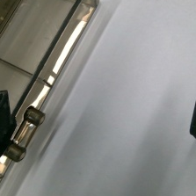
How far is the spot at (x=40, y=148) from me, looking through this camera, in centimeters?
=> 13.1 cm
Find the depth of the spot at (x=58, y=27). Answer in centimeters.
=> 15.2 cm
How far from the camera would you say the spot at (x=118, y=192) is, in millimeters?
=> 119 mm
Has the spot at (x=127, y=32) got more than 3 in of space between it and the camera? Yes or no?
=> yes
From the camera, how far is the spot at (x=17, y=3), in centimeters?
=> 16.2 cm
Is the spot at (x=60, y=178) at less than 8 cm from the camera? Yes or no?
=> no
